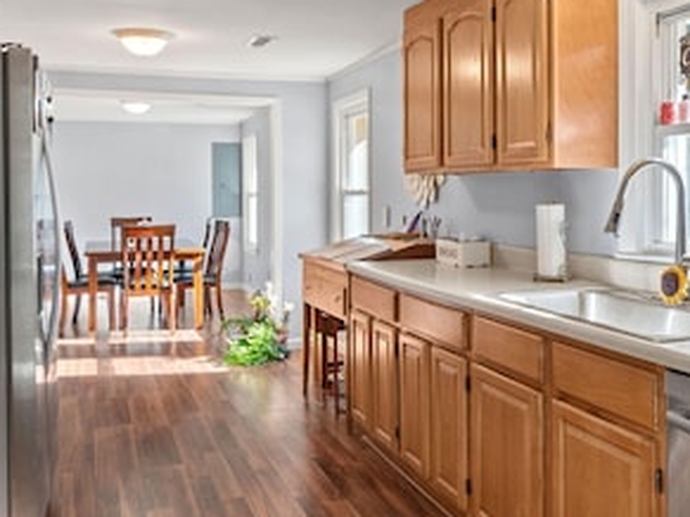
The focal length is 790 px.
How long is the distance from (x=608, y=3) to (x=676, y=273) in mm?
1060

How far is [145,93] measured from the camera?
6.05 m

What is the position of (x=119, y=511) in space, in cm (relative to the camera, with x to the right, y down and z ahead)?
(-85, 95, 312)

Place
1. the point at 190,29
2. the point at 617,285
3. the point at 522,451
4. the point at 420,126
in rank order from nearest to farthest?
the point at 522,451 → the point at 617,285 → the point at 420,126 → the point at 190,29

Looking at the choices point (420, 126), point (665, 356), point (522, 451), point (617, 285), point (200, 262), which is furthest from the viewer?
point (200, 262)

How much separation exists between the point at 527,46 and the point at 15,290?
6.37ft

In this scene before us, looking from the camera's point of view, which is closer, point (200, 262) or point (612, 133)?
point (612, 133)

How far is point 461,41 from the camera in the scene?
10.9 feet

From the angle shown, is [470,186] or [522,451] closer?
[522,451]

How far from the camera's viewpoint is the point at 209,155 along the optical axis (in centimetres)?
1049

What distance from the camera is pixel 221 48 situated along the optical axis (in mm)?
5157

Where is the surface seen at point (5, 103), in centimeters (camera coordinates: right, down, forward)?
(-104, -48, 245)

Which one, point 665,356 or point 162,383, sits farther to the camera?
point 162,383

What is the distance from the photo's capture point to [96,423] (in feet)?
13.9

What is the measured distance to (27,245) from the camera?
2.51 meters

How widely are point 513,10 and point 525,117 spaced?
1.38ft

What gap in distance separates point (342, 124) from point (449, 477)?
3.89m

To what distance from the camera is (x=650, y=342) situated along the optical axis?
1.82 metres

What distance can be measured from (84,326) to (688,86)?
612 cm

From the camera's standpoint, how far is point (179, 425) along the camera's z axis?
165 inches

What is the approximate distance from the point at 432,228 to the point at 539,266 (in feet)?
4.82

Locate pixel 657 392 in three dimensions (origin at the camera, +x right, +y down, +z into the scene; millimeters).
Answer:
(728, 308, 1821)

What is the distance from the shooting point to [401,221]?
5.07m
